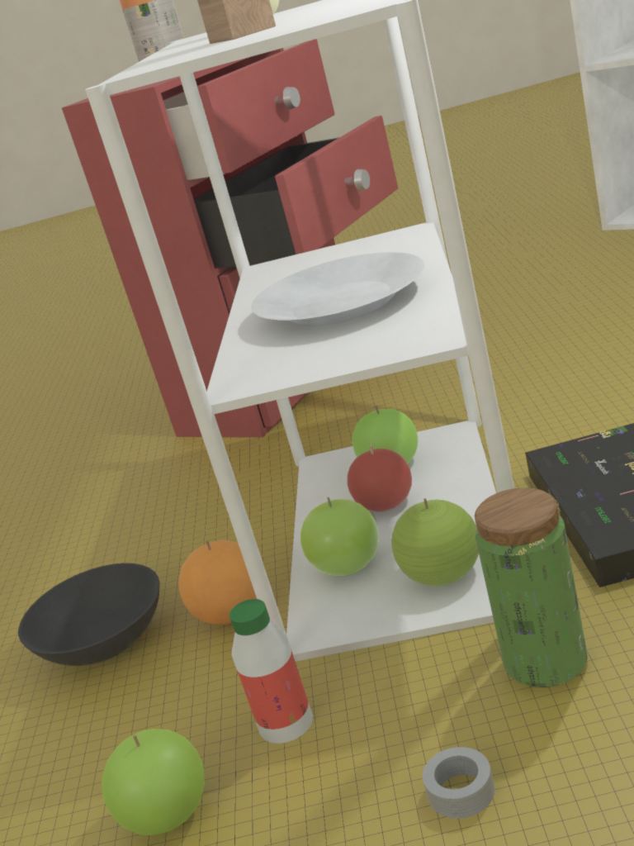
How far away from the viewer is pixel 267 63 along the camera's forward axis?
4.185 ft

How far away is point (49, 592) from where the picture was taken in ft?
3.465

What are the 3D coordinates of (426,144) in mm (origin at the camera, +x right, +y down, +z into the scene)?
(78, -198, 721)

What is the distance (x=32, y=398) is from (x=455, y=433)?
864 millimetres

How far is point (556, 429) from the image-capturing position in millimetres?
1188

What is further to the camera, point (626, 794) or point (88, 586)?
point (88, 586)

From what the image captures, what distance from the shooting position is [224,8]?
79.0 centimetres

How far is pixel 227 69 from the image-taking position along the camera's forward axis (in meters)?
1.470

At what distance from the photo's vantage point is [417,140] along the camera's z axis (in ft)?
3.610

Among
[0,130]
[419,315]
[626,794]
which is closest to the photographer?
[626,794]

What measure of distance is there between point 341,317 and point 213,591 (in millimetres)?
285

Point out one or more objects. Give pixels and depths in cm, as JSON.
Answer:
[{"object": "plate", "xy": [338, 288], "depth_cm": 99.2}]

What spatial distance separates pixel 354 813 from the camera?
741mm

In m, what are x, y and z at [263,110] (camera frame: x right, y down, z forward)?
(-0.067, -0.392, 1.269)

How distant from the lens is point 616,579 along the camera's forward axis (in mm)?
900

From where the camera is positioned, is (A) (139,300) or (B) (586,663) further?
(A) (139,300)

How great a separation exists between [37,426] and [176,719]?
2.821ft

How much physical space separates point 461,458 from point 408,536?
263 mm
